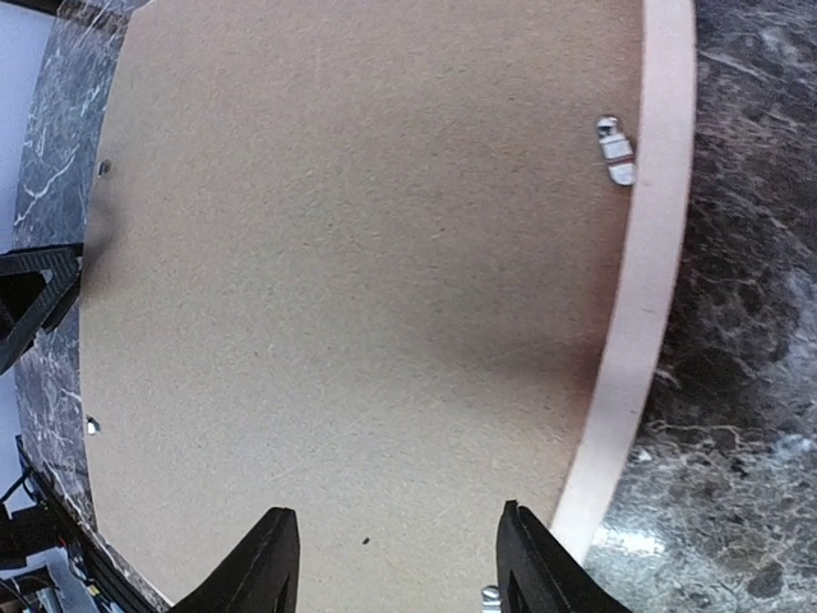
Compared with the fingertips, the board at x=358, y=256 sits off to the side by 15 mm left.
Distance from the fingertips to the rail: 87 mm.
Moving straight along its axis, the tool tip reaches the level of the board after 86 mm.
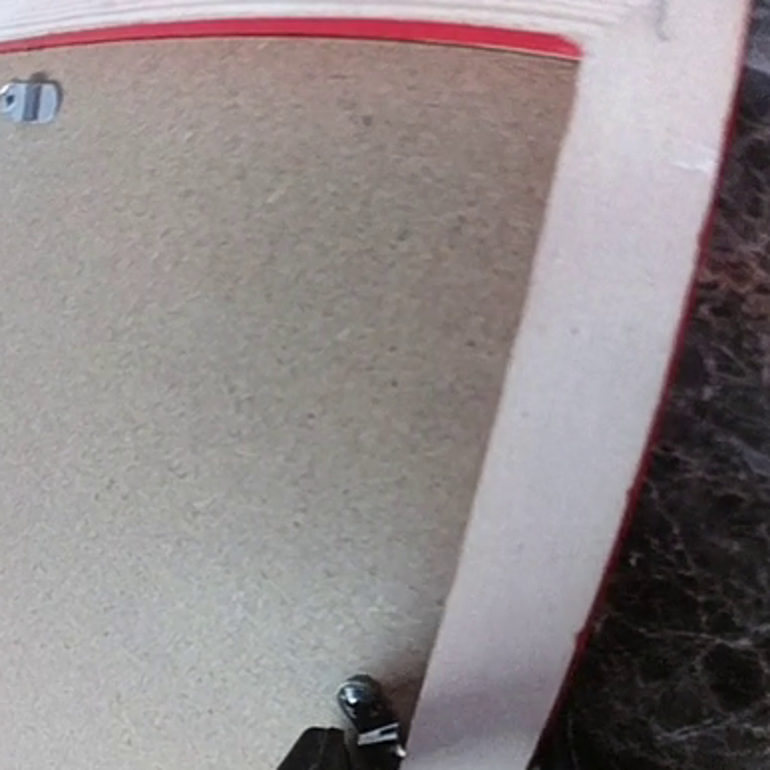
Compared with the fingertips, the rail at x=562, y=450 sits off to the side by 13 mm right.
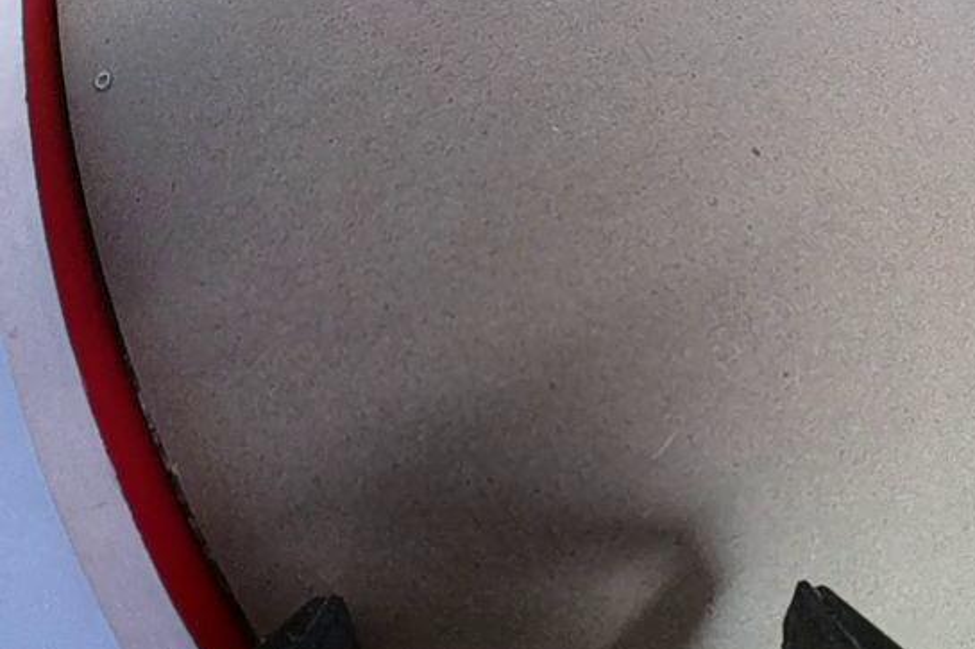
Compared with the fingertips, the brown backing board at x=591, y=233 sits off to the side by 4 mm right.
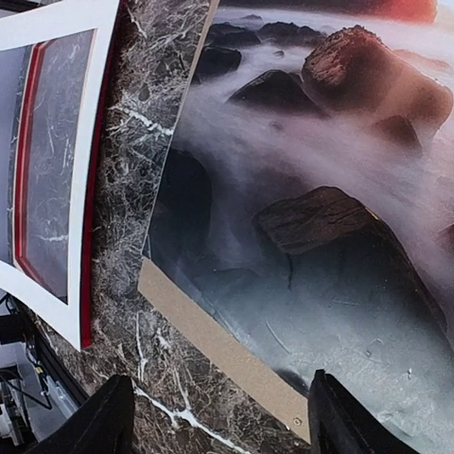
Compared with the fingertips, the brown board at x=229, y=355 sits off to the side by 5 mm right.
